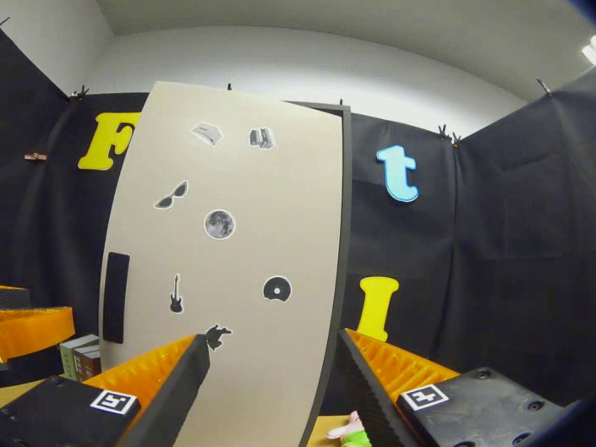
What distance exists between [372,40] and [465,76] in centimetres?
61.9

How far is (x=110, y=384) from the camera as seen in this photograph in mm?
67

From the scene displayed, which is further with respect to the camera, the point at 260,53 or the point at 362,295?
the point at 260,53

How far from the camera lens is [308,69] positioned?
1022mm

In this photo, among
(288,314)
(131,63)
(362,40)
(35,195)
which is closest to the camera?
(288,314)

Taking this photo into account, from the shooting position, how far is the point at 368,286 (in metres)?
0.798

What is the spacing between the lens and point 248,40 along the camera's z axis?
1042mm

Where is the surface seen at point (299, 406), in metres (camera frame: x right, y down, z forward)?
(0.013, 0.318, 0.325)

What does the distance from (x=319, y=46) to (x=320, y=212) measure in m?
1.203

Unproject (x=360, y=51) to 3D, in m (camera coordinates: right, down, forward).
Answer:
(0.355, -0.989, 1.100)

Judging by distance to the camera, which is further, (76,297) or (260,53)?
(260,53)

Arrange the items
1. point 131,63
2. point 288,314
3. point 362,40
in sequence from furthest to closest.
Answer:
point 362,40 > point 131,63 > point 288,314

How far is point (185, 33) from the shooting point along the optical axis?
1.022 metres

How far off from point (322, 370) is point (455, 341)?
0.665 meters

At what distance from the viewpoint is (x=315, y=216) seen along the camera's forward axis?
1.255ft

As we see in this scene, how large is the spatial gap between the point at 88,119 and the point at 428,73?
165.1cm

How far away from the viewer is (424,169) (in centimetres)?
90.5

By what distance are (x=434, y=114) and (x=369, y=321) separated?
1.011 m

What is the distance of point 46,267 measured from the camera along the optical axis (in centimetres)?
64.3

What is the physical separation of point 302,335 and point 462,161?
3.079ft

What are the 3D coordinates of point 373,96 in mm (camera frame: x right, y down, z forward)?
(338, -606, 1013)

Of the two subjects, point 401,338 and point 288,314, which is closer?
point 288,314

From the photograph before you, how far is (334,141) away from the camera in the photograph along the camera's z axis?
1.366ft
